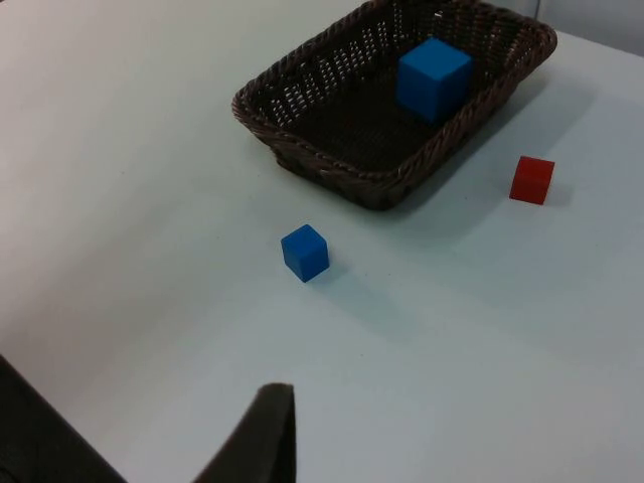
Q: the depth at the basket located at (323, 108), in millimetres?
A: 636 millimetres
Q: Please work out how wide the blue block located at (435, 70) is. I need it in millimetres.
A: 78 millimetres
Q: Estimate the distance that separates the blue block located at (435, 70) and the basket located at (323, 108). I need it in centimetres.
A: 12.1 centimetres
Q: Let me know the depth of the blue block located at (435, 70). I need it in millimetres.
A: 578 millimetres
